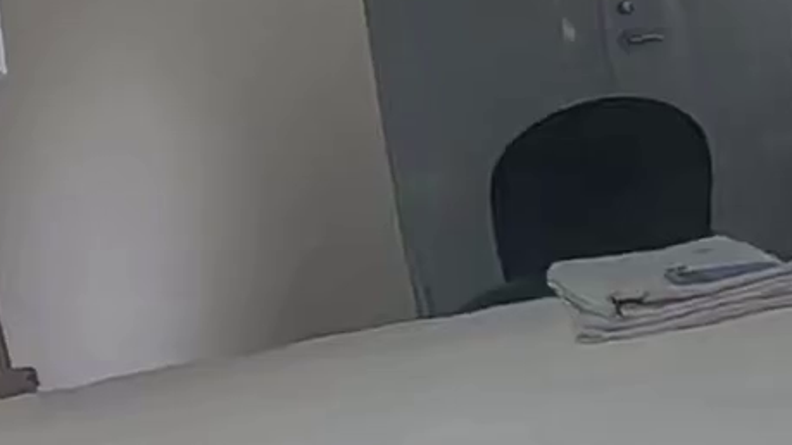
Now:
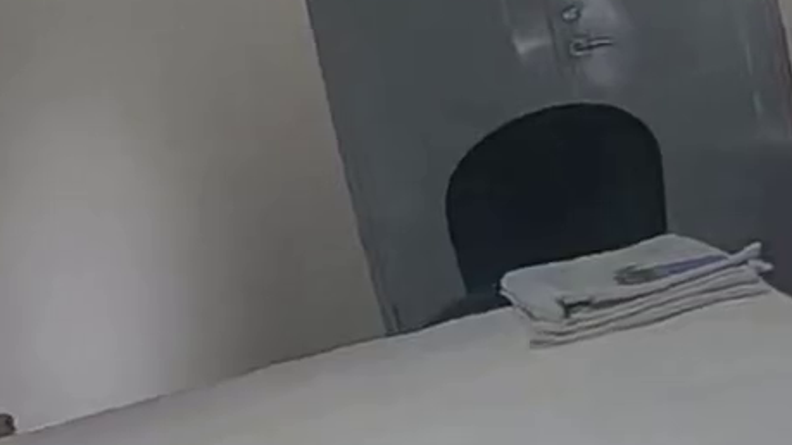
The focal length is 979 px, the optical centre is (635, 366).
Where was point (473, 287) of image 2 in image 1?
[512, 275]
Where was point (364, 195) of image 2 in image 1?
[405, 174]
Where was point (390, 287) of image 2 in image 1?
[424, 268]
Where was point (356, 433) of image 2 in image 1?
[397, 416]
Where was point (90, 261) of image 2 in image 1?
[125, 220]
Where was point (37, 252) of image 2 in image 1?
[72, 208]
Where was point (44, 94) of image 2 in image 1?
[90, 50]
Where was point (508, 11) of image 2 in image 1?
out of view
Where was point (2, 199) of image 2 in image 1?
[41, 152]
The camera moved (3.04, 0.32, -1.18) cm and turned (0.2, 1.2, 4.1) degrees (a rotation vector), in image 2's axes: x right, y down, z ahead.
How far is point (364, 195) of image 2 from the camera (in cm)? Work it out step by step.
Same point in image 1: (405, 174)
Lens distortion: too large to triangulate
Depth ≈ 291.9 cm
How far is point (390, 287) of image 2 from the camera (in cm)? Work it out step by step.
Same point in image 1: (424, 268)
Lens distortion: small
With the camera's turn undone = (424, 268) rotated by (-0.2, -1.2, -4.1) degrees = (396, 287)
Parallax in x = 396 - 390 = 6 px, too small to triangulate
Depth ≈ 300.1 cm
